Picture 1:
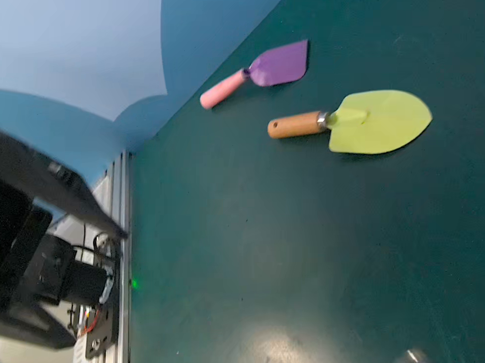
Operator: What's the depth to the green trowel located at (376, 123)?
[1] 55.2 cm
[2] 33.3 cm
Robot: [2]
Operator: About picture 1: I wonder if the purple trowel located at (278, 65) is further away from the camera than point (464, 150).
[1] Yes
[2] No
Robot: [1]
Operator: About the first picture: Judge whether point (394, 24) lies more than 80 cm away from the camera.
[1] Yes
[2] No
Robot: [2]
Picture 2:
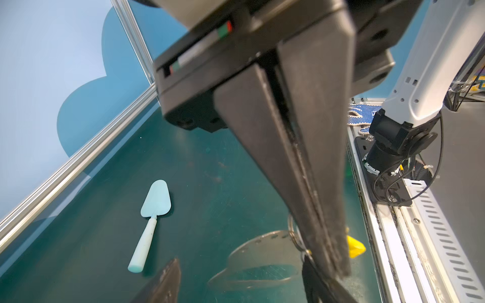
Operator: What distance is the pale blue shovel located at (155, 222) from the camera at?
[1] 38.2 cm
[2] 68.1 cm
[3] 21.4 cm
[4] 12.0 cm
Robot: [1]
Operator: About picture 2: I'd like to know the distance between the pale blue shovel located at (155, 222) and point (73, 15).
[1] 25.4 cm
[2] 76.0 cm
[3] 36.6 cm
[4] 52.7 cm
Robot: [4]
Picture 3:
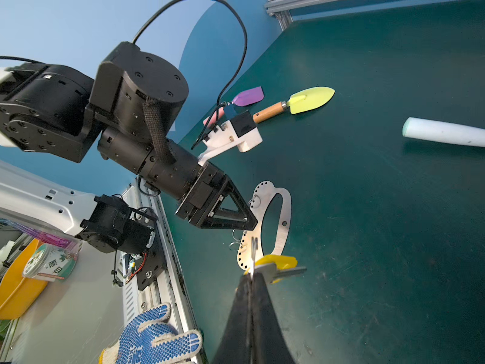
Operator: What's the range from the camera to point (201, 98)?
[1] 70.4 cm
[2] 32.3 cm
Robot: [1]
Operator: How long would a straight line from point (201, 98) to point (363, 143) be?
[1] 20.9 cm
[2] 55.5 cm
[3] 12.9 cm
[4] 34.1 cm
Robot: [2]
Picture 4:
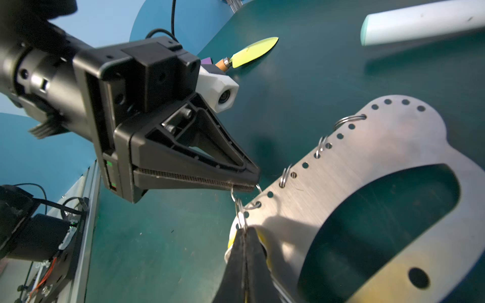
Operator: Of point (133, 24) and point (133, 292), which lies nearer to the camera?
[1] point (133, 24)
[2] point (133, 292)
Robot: [2]
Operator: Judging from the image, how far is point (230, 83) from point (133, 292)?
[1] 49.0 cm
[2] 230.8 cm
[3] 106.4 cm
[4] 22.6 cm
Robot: [4]
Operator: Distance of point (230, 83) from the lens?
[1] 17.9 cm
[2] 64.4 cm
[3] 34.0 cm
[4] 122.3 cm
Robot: [1]
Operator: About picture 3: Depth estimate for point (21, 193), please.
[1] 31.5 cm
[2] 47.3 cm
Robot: [1]
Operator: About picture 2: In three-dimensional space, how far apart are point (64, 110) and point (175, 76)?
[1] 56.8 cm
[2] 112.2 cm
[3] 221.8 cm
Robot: [1]
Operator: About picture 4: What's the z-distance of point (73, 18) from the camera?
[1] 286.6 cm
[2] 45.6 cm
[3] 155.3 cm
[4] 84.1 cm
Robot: [2]
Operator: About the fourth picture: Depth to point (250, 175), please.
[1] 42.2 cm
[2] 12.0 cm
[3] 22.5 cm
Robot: [2]
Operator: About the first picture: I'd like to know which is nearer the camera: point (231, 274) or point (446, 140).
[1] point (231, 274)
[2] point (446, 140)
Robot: [2]
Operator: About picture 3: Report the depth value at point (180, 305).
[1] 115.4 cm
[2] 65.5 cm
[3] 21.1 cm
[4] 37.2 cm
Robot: [4]
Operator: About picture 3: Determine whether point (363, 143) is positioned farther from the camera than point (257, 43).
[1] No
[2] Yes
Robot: [1]
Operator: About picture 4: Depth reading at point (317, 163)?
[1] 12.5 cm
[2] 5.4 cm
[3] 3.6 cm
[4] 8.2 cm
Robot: [1]
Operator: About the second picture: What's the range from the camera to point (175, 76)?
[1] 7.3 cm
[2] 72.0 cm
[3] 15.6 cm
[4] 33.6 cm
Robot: [1]
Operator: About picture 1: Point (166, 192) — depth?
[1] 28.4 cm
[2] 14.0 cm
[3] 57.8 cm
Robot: [3]
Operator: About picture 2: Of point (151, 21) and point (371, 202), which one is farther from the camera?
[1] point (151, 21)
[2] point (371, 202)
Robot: [1]
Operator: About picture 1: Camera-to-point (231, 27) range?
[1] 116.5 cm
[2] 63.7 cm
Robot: [2]
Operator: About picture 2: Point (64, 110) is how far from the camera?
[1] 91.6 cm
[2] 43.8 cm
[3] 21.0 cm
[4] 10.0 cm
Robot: [2]
